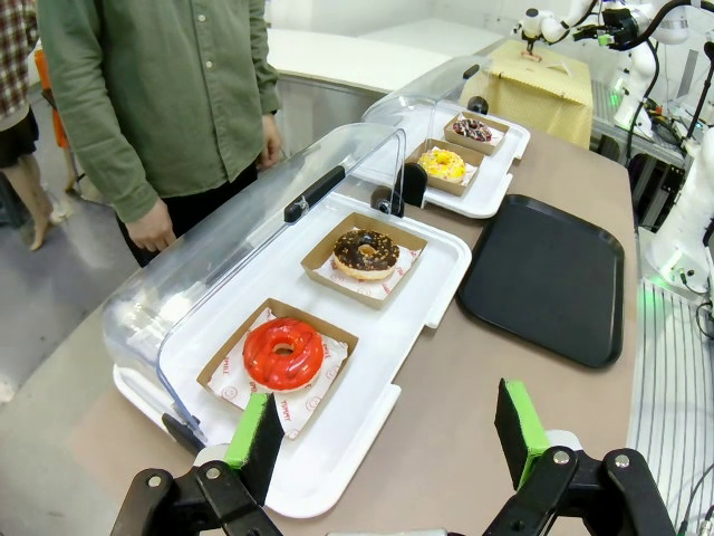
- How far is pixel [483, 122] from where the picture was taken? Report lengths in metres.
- 0.943 m.
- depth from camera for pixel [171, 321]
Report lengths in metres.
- 0.281 m.
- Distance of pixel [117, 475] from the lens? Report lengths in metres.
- 0.353 m.
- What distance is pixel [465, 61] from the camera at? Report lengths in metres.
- 0.822 m.
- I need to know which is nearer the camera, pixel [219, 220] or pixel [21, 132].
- Pixel [219, 220].
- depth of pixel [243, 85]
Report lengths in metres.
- 0.674 m.
